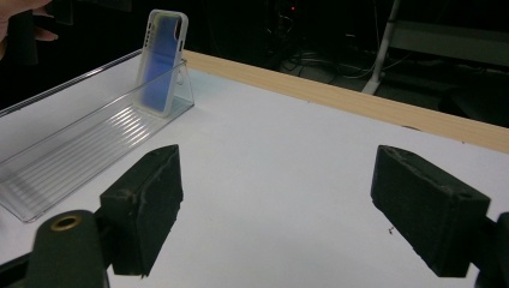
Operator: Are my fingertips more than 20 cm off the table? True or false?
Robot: false
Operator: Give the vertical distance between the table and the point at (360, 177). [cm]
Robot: 0.0
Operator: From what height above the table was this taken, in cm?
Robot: 22.5
